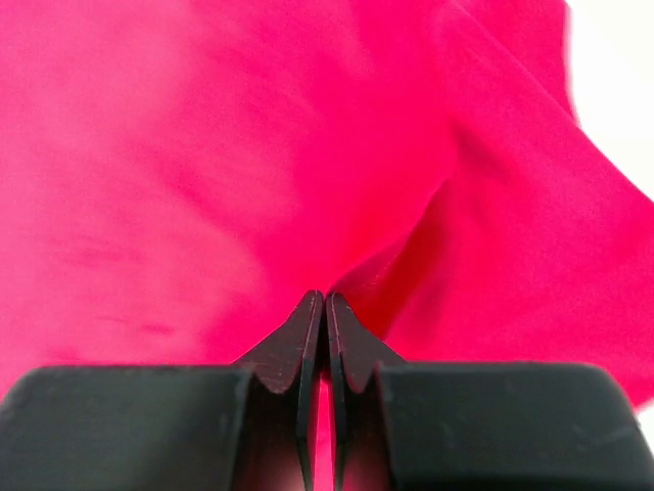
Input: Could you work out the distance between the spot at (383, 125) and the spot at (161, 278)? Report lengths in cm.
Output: about 12.6 cm
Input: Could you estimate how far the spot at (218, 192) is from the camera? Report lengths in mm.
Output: about 184 mm
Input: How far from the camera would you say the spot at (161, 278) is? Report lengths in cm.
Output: about 19.4 cm
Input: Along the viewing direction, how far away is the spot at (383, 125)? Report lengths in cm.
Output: about 17.2 cm
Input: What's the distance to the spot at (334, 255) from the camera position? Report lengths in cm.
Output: about 18.4 cm
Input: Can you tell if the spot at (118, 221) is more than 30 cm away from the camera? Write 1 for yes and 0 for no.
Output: 0
